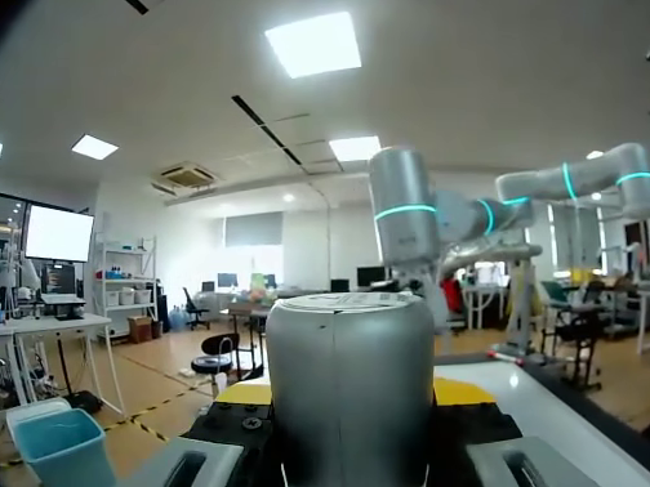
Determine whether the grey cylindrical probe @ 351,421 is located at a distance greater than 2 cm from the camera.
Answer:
Yes
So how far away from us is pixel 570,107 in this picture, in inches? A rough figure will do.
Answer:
65 in
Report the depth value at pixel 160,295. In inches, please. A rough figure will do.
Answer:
173 in
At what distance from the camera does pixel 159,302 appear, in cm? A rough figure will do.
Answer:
432 cm
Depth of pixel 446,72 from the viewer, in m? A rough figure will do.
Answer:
1.79 m
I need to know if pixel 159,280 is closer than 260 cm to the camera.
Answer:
No
